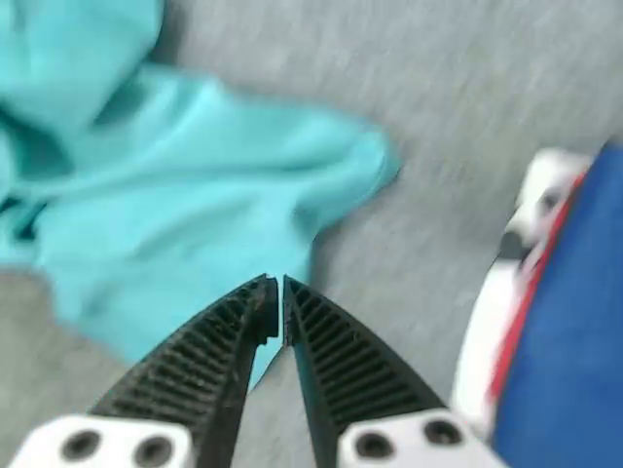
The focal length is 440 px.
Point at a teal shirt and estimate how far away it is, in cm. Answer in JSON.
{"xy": [196, 186], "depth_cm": 22.1}
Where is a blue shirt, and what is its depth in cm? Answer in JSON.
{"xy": [574, 323], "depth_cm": 16.8}
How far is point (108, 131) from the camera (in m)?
0.22
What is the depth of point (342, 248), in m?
0.23
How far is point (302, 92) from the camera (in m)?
0.22
